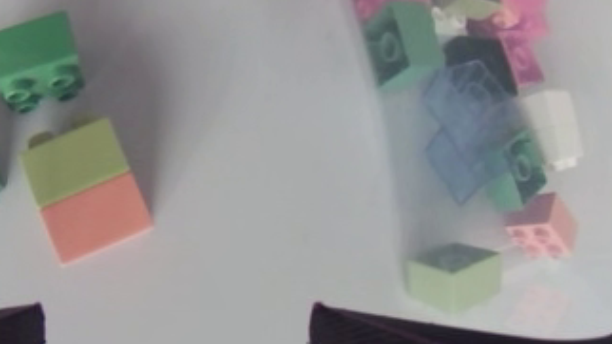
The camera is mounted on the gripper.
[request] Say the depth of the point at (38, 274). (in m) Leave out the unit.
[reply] 0.133
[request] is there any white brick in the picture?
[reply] yes, there is
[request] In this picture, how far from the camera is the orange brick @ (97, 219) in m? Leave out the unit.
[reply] 0.117
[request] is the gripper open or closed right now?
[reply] it looks open, with a wide gap between the dark tips at the bottom edge.
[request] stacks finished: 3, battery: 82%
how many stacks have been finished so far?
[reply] 3 stacks have been finished.
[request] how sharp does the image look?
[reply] it's a bit soft and blurry, with a hazy look.
